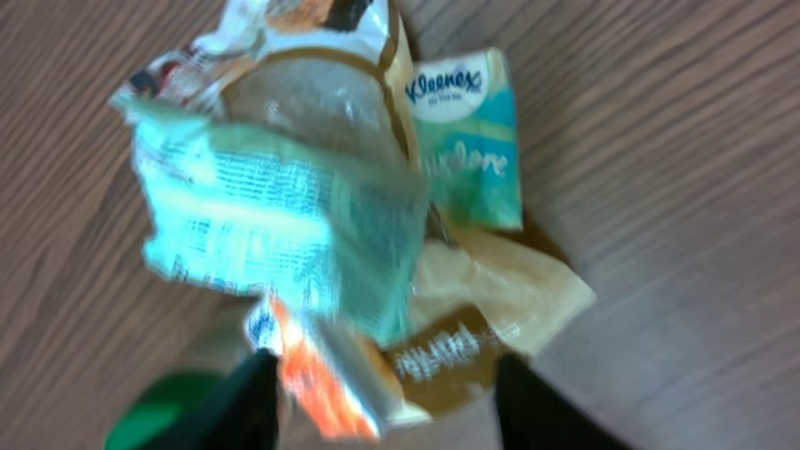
In the plane at right angles to the fingers, the tool must move to align with the teal packet at 459,94 by 1 inch right and 2 inches up.
Right now, the green-lidded jar at 213,356 is 5 inches from the gripper tips.
